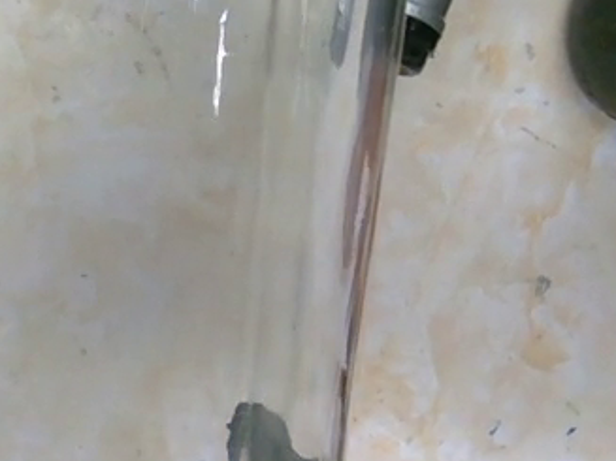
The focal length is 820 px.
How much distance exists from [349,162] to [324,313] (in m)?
0.054

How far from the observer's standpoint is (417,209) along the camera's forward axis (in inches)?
12.21

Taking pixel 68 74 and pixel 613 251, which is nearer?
pixel 68 74

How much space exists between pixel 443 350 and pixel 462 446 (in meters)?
0.042

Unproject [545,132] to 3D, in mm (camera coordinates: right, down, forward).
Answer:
(82, -34, 323)

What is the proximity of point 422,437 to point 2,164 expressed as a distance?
0.621 feet

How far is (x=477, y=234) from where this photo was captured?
1.052 ft

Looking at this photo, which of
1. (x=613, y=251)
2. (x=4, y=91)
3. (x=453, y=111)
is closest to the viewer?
(x=4, y=91)

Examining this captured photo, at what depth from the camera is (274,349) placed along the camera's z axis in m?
0.304

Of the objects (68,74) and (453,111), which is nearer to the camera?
(68,74)

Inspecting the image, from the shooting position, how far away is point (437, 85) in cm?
30.5

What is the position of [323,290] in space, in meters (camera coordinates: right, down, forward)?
(0.004, 0.022, 0.305)

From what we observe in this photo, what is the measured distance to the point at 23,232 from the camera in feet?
0.892

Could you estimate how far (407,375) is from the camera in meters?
0.320

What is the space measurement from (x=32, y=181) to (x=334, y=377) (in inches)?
5.14

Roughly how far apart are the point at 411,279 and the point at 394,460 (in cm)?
7.2

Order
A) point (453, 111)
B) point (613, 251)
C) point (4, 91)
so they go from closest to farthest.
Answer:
point (4, 91)
point (453, 111)
point (613, 251)

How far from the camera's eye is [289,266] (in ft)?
0.995

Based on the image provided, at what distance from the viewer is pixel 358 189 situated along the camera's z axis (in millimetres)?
304

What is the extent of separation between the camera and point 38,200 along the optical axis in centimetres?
27.4

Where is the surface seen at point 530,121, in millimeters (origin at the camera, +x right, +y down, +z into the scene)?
(76, -38, 320)

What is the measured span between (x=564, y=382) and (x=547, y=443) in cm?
2.6
